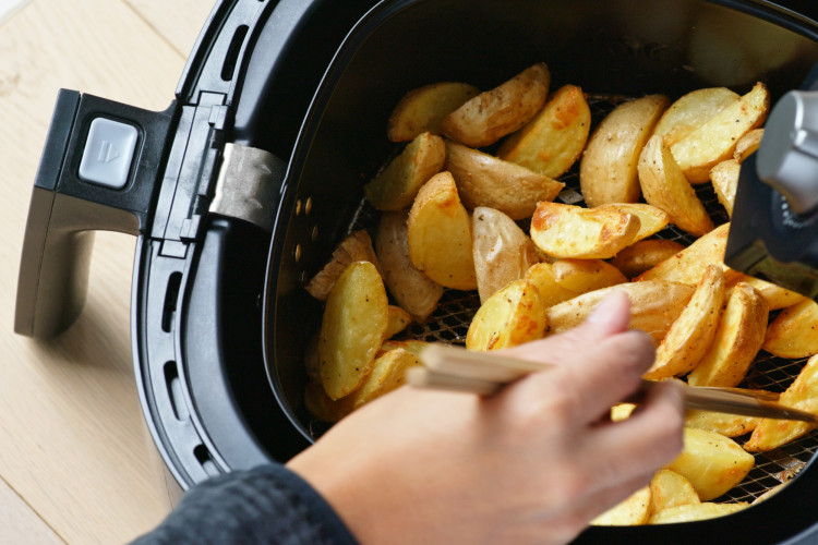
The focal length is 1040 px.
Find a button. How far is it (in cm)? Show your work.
Pixel: (108, 154)
Endpoints: (100, 184), (116, 121)
Span in pixels = √((116 - 100)² + (184 - 121)²) = 65 px
Physical span ≈ 2.8 cm
Distance = focal length × physical span / span in pixels = 1040 × 2.8 / 65 = 44.8 cm
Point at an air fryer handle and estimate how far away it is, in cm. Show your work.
Pixel: (84, 201)
Endpoints: (29, 336), (125, 105)
Span in pixels = √((125 - 29)² + (336 - 105)²) = 250 px
Physical span ≈ 11.0 cm
Distance = focal length × physical span / span in pixels = 1040 × 11.0 / 250 = 45.8 cm
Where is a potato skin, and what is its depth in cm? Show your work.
Pixel: (618, 152)
Endpoints: (591, 206), (647, 96)
Span in pixels = √((647 - 591)² + (206 - 96)²) = 123 px
Physical span ≈ 6.3 cm
Distance = focal length × physical span / span in pixels = 1040 × 6.3 / 123 = 53.3 cm
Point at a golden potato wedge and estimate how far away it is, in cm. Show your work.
Pixel: (642, 307)
Endpoints: (546, 315), (689, 300)
Span in pixels = √((689 - 546)² + (315 - 300)²) = 144 px
Physical span ≈ 6.5 cm
Distance = focal length × physical span / span in pixels = 1040 × 6.5 / 144 = 46.9 cm
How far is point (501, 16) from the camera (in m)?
0.520
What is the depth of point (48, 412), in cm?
58.8
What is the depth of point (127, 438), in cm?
58.6
